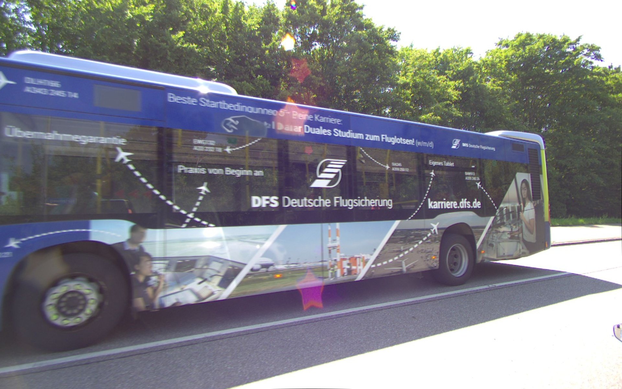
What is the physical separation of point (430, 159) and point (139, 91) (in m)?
6.98

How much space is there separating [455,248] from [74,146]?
19.8 feet

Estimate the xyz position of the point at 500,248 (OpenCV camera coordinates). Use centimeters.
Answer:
(388, 104, 663)

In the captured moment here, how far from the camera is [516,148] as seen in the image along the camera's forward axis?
23.6 ft

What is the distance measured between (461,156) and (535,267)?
11.4 feet

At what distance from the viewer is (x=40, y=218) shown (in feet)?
10.2

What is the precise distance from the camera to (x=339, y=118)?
4.93 m

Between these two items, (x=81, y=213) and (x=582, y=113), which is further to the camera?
(x=582, y=113)

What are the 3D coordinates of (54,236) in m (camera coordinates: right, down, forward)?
(-2.58, 0.38, 3.18)

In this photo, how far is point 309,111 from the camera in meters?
4.73

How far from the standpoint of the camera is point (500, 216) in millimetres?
6661

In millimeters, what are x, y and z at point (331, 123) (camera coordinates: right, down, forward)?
(270, -1078, 4865)

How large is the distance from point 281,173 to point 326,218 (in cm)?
93

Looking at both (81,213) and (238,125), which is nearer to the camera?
(81,213)

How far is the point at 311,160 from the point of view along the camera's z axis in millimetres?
7139

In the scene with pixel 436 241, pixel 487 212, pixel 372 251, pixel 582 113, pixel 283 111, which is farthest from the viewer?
pixel 582 113

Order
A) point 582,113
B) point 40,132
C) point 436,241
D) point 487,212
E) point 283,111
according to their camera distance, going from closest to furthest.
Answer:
point 40,132, point 283,111, point 436,241, point 487,212, point 582,113

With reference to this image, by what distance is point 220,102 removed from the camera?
409 cm

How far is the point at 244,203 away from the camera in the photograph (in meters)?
4.15

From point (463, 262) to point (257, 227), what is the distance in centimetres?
419

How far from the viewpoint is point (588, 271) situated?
22.8 ft

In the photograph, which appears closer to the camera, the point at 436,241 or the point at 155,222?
the point at 155,222

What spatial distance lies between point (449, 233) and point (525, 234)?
255cm
